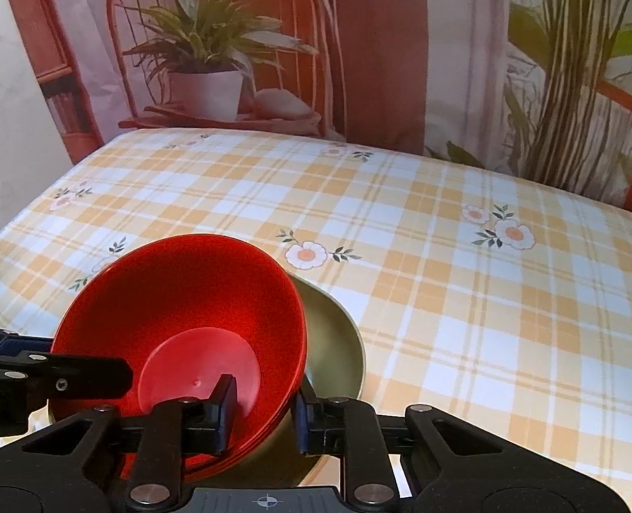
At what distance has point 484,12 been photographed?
331 millimetres

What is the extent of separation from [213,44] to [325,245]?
0.393 m

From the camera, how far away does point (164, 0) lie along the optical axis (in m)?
0.453

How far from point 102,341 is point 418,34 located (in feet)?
1.454

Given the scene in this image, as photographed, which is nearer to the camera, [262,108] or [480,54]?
[480,54]

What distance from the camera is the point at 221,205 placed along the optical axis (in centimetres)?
34.7

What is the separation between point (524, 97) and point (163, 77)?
546 millimetres

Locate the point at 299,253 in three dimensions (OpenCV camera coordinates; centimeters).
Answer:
(-1.3, -0.2, 29.1)

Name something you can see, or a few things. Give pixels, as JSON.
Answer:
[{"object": "olive-green plate", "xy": [334, 345]}]

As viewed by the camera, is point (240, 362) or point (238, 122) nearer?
point (240, 362)

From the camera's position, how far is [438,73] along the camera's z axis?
0.408 m

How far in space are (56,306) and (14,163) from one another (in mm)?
895

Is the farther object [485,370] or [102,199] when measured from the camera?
[102,199]

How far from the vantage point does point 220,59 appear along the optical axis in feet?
1.646

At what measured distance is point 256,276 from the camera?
0.162 metres

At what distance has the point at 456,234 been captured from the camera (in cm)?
30.0

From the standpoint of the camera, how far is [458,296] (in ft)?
0.823

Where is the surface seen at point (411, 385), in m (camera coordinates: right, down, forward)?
(0.057, 0.072, 0.205)
